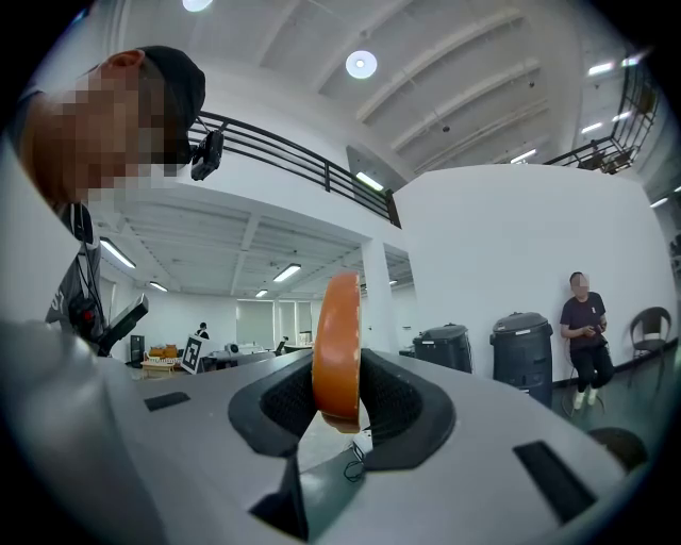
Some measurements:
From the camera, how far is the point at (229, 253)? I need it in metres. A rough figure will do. Approx. 2.5 m.
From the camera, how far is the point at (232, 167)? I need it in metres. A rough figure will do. Approx. 1.2 m.
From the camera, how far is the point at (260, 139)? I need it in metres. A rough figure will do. Approx. 1.6 m.
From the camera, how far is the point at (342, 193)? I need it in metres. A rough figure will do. Approx. 2.2 m.
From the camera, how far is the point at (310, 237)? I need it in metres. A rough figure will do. Approx. 2.4 m.
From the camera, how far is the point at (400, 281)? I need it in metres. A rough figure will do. Approx. 5.0 m.
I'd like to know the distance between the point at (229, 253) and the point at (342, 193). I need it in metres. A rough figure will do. Approx. 2.2 m.
